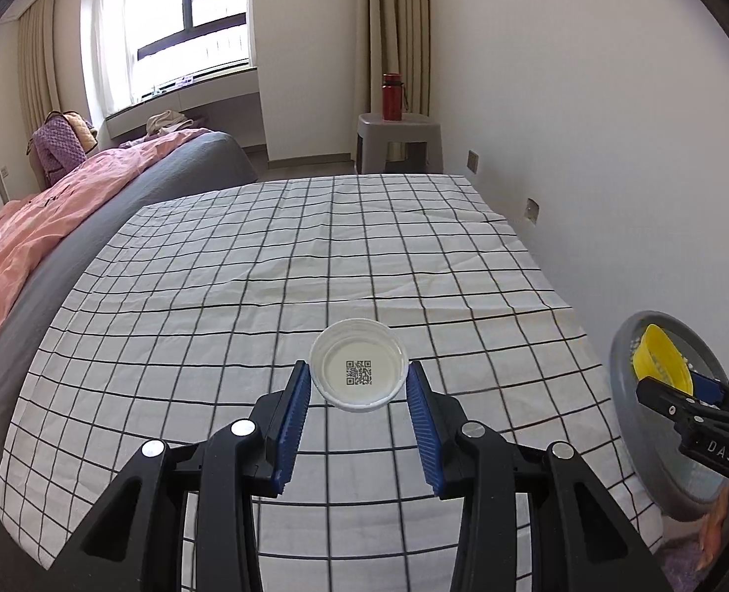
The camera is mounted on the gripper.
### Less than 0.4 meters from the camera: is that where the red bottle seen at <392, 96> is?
No.

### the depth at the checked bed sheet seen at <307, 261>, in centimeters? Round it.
The camera is 35 centimeters from the checked bed sheet seen at <307, 261>.

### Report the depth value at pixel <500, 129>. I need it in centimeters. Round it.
It's roughly 92 centimeters from the lens.

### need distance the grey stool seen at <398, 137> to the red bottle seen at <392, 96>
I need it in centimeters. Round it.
Approximately 18 centimeters.

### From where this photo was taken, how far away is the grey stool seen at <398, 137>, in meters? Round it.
0.95 meters.

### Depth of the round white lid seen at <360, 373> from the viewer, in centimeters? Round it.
About 13 centimeters from the camera.

